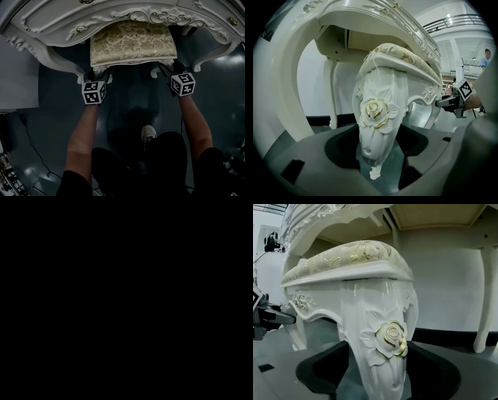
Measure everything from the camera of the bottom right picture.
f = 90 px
Input: How far away does point (x=365, y=293) sit from the point where this was shot? Tell me briefly.
Output: Maybe 7.9 centimeters.
Input: Tell me which of point (x=316, y=308) and point (x=343, y=258) is more distant from the lens. Tell me briefly.
Output: That would be point (x=316, y=308).
Input: I want to know how far point (x=389, y=356) is from the camera. Tell me briefly.
Output: Estimated at 6.8 centimeters.
Input: Distance, point (x=375, y=289) to point (x=361, y=369)? Tell me briefly.
Output: About 7.6 centimeters.
Input: Guess how far point (x=361, y=369) is from the lens. Tell me briefly.
Output: Its depth is about 7.8 centimeters.
Input: What's the spatial distance between point (x=389, y=356) and point (x=348, y=318)? Tell me briefly.
Output: About 4.7 centimeters, straight-line.
Input: depth from camera for point (x=348, y=318)
Tell me briefly.
Output: It's about 8.1 centimeters away.
